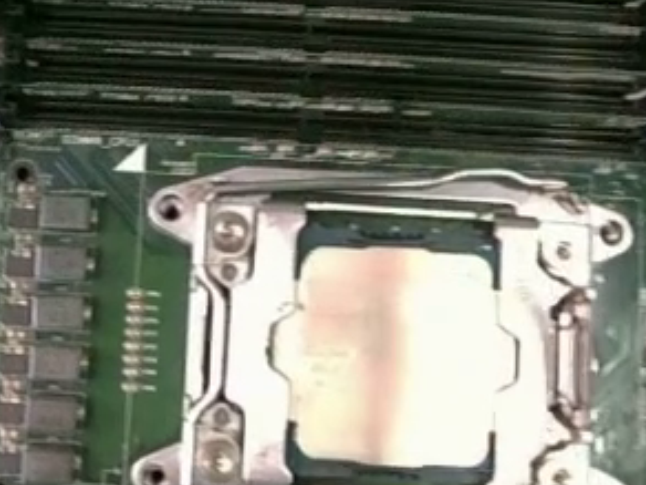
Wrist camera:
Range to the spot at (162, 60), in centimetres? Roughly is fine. 18 cm
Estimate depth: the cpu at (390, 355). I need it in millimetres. 181 mm
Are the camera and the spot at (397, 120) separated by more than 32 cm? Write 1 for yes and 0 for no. 0
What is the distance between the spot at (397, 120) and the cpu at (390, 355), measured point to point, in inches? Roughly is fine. 2 in
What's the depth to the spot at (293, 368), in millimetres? 179 mm
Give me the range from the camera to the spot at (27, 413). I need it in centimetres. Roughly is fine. 17 cm
